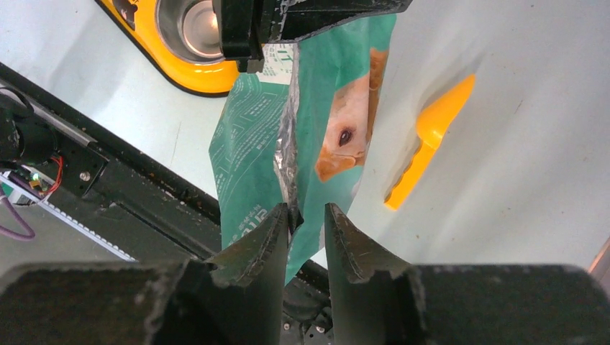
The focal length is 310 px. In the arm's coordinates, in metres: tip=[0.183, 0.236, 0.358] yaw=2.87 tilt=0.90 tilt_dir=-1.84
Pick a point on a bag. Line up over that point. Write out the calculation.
Bag: pixel (290, 139)
Where the gripper would land: (308, 188)
Gap right in the image ≈ -0.007 m
Gap up in the image ≈ 0.034 m
Image right, in the arm's axes = (cos(yaw), sin(yaw)) = (cos(2.87), sin(2.87)) = (-0.963, 0.268)
Image up, in the arm's axes = (-sin(yaw), cos(yaw)) = (-0.268, -0.963)
Move = gap right * image right + gap up * image up = -0.007 * (-0.963, 0.268) + 0.034 * (-0.268, -0.963) = (-0.002, -0.035) m
Goal = tip + move = (0.183, 0.236) + (-0.002, -0.035) = (0.181, 0.201) m
Length of the move = sqrt((-0.002)^2 + (-0.035)^2) = 0.035 m
Lined up before moving (within 0.02 m)? 0.035 >= 0.02, so no
